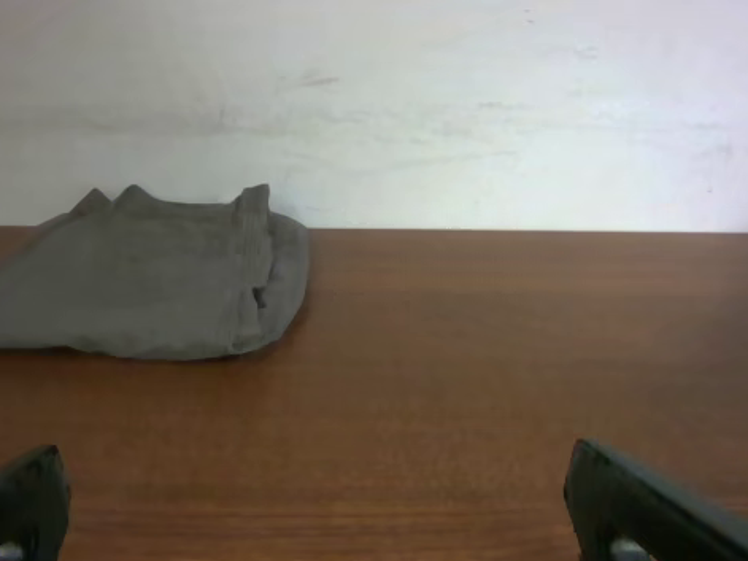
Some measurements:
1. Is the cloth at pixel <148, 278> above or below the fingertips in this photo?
above
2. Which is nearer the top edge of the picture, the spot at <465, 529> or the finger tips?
the finger tips
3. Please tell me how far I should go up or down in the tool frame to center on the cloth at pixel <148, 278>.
128 mm down
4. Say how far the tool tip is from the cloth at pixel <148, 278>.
approx 408 mm
